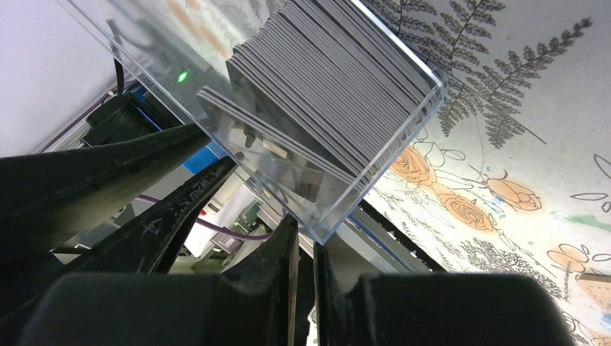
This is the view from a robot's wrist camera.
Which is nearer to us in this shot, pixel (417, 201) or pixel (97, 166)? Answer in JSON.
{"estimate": "pixel (97, 166)"}

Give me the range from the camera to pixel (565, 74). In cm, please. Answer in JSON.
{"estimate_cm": 6.9}

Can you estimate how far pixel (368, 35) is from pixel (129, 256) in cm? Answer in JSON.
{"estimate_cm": 9.3}

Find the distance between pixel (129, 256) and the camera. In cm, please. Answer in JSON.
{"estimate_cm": 8.4}

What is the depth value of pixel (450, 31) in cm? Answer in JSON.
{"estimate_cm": 8.2}

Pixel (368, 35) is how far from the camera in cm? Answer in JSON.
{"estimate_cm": 9.3}

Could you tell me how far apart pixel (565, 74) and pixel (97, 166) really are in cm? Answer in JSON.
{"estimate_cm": 12.0}

